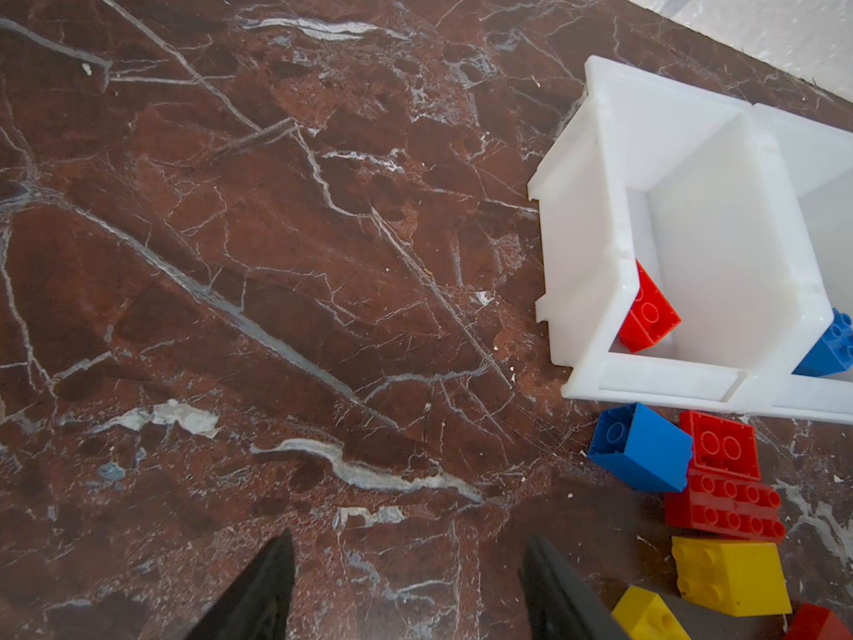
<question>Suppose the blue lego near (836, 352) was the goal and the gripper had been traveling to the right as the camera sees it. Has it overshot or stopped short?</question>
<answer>Stopped short.</answer>
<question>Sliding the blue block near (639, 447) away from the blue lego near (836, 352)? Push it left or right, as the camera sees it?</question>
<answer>Left.</answer>
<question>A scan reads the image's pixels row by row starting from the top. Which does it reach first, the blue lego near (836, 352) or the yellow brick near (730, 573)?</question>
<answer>The blue lego.</answer>
